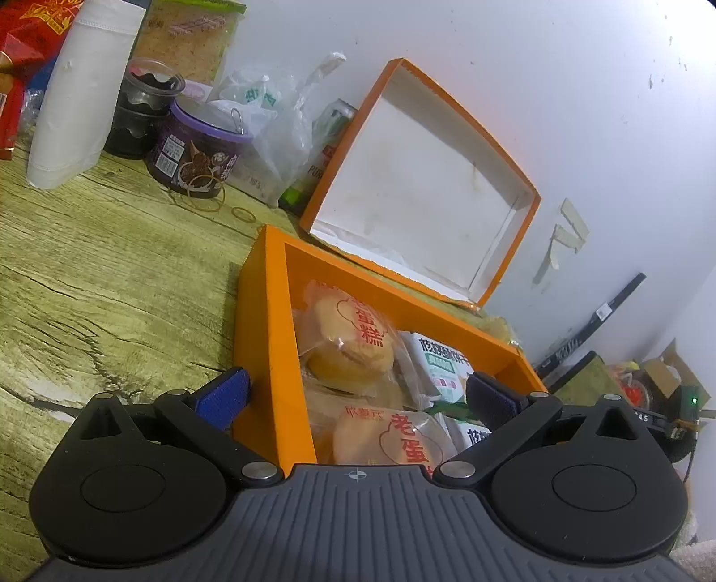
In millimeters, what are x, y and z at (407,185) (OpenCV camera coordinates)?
(72, -163, 480)

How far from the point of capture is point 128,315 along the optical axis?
169 millimetres

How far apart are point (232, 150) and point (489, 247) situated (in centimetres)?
50.4

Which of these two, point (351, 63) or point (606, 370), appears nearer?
point (351, 63)

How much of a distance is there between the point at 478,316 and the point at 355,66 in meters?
0.53

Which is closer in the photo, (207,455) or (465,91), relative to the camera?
(207,455)

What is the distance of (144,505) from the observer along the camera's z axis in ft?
0.15

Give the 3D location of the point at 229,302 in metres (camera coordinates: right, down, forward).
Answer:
(-0.098, 0.006, 0.241)

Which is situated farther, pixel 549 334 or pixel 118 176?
pixel 549 334

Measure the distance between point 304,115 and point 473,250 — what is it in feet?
1.30

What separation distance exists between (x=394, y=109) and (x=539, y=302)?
0.68m

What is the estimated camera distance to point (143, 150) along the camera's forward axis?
294 mm

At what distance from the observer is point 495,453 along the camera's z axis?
68 mm

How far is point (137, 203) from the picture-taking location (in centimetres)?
24.8

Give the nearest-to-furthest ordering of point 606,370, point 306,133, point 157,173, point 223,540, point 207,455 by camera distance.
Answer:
1. point 223,540
2. point 207,455
3. point 157,173
4. point 306,133
5. point 606,370

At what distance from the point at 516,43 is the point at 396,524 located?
653mm

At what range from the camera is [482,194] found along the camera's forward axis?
0.55 m

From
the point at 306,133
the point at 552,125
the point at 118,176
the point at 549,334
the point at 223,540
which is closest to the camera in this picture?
the point at 223,540

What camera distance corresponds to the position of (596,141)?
56.1 centimetres

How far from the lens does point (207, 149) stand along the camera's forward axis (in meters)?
0.29

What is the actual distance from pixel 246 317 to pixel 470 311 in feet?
1.76

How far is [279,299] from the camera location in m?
0.18

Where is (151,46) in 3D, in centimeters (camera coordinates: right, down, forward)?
(-28.9, -34.7, 30.4)
